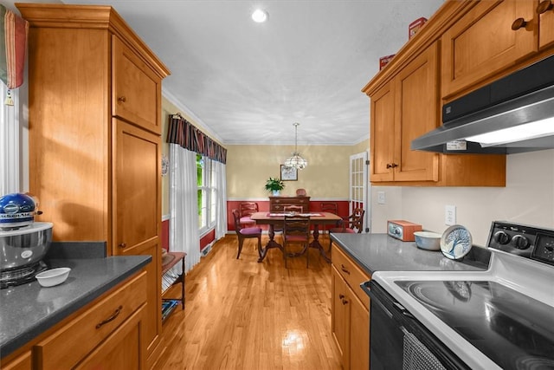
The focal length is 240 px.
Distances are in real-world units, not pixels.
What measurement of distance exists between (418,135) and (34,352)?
182cm

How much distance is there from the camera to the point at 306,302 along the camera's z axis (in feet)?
8.89

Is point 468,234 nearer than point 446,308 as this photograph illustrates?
No

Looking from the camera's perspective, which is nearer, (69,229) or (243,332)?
(69,229)

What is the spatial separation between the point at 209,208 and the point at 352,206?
11.5 feet

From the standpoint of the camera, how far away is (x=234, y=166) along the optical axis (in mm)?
6324

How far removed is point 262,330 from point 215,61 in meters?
2.54

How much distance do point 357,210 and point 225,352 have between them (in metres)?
3.88

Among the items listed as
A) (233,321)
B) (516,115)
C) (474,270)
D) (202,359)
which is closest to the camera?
(516,115)

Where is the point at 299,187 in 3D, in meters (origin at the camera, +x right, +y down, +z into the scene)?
(0.58, 0.07, 6.38)

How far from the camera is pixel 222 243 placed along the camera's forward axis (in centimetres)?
536

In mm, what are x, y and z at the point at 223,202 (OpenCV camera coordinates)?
(-1282, 417, 5836)

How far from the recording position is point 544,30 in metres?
0.74

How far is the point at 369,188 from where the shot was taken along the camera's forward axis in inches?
199

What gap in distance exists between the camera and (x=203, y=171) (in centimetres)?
480

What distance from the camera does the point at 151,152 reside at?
1.75 metres

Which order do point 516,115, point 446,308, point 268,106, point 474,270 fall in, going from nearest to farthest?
point 516,115 < point 446,308 < point 474,270 < point 268,106

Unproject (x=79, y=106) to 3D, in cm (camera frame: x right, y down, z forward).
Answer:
(-109, -44, 134)

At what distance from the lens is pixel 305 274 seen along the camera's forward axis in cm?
356

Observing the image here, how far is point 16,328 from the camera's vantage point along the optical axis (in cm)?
71

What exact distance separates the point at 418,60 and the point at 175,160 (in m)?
2.80

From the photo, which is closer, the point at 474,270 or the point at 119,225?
the point at 474,270

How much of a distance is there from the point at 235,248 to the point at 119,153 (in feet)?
12.8
